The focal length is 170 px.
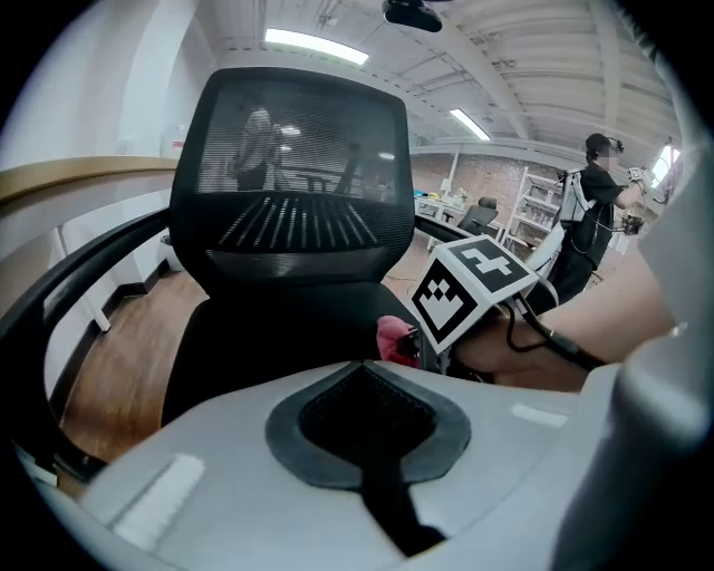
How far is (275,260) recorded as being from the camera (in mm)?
328

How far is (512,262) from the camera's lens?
0.354ft

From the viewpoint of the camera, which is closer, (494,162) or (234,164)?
(234,164)

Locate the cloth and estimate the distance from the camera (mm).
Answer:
(394, 339), 268 mm

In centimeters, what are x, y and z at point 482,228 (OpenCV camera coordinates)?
(175.0, -74.3, 199.5)

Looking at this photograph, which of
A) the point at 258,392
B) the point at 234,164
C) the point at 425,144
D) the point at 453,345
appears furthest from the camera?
the point at 425,144

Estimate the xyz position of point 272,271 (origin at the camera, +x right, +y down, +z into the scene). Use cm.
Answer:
(-18.5, -2.0, 34.5)

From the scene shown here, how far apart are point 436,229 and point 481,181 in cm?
483.0

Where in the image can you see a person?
(591, 212)

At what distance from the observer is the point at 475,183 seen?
3.440 metres

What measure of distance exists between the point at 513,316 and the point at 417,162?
6052 millimetres

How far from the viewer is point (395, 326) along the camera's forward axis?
0.284 metres

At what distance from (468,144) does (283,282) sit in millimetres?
5531

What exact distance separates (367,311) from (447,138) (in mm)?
5541

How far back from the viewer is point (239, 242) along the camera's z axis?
10.58 inches

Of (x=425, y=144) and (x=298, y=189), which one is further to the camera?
(x=425, y=144)

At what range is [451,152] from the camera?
3.667 meters

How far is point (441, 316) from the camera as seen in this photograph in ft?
0.403

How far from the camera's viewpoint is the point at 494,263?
10.9 centimetres
